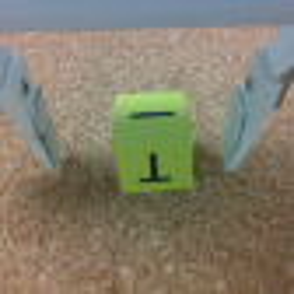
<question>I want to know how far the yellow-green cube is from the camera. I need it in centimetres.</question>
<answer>Looking through the camera, the yellow-green cube is about 16 cm away.</answer>
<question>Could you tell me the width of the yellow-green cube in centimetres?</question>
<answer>From the image, the width of the yellow-green cube is estimated at 3 cm.</answer>
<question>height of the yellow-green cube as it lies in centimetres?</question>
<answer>The yellow-green cube stands 4 cm high.</answer>
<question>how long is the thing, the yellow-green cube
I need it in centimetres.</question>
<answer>The length of the yellow-green cube is about 5 cm.</answer>
